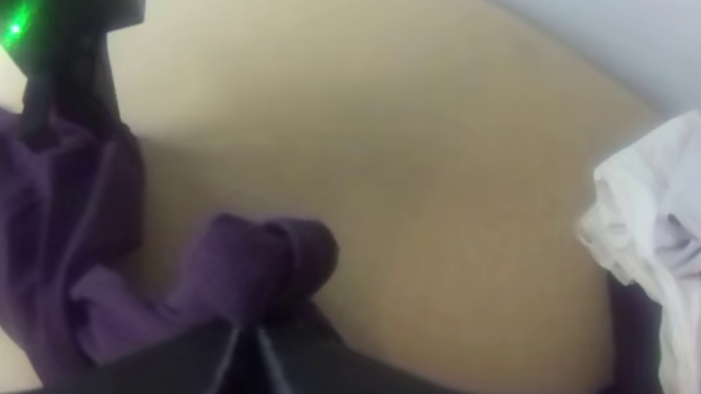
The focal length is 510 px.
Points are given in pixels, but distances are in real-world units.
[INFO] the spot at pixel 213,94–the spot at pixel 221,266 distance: 35 cm.
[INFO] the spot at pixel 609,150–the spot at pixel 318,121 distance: 30 cm.
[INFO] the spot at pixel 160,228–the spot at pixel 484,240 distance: 26 cm.
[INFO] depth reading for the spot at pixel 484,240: 41 cm.
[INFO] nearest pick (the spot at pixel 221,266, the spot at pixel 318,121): The spot at pixel 221,266.
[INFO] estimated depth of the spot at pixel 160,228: 37 cm.
